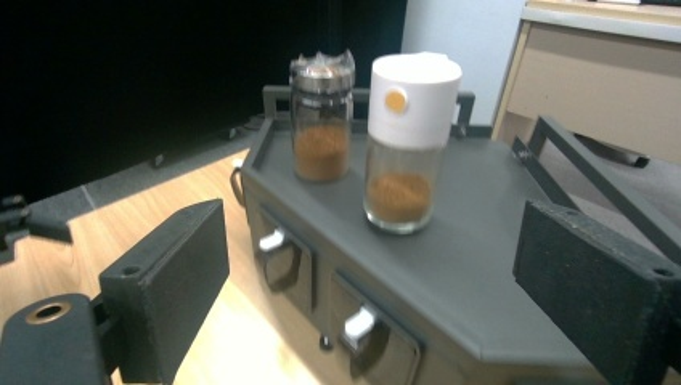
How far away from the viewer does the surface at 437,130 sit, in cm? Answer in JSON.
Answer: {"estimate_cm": 24.0}
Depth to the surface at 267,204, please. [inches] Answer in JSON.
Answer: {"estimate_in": 12.1}
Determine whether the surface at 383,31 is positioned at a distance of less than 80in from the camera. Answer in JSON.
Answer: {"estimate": true}
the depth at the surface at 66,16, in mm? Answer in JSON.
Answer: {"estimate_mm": 1157}
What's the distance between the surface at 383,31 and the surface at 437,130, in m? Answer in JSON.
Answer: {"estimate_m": 1.597}
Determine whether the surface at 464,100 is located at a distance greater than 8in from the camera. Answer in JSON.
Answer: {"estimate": true}
